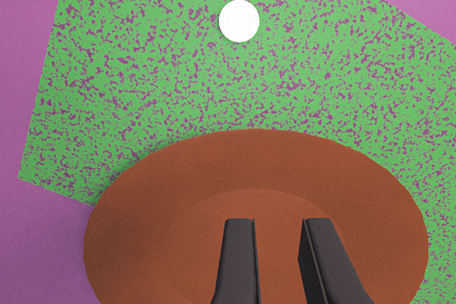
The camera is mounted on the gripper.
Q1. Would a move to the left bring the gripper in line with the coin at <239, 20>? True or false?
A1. True.

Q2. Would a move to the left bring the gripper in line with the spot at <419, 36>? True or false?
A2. False.

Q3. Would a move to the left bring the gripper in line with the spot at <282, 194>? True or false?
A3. False.

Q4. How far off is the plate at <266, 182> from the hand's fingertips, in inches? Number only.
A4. 4.5

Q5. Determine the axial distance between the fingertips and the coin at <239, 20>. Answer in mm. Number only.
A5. 108

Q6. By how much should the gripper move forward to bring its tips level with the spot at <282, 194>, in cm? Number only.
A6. 10.6

